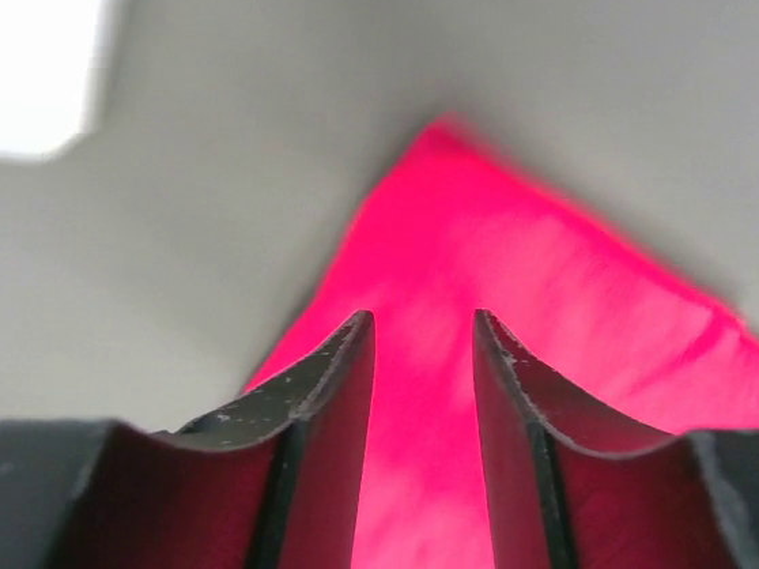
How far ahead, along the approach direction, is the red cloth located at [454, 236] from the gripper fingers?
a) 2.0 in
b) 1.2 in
a
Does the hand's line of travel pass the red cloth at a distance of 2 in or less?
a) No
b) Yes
b
